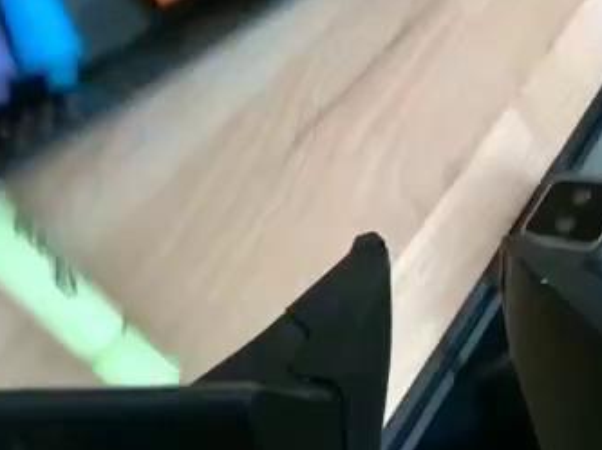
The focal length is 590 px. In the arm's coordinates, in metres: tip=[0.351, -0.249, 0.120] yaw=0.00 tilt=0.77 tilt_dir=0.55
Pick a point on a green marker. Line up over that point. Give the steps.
Green marker: pixel (2, 248)
Where the gripper would land: (200, 217)
Error right in the picture ≈ -0.060 m
Error up in the picture ≈ -0.003 m
Picture right, in the arm's axes = (cos(yaw), sin(yaw)) = (cos(0.00), sin(0.00)) = (1.000, 0.000)
Picture up, in the arm's axes = (-sin(yaw), cos(yaw)) = (0.000, 1.000)
Move = error right × picture right + error up × picture up = -0.060 × (1.000, 0.000) + (-0.003) × (0.000, 1.000) = (-0.060, -0.003) m
Goal = tip + move = (0.351, -0.249) + (-0.060, -0.003) = (0.291, -0.252) m
Distance to move = √((-0.060)² + (-0.003)²) = 0.060 m
Lined up already (within 0.02 m)? 0.060 ≥ 0.02, so no
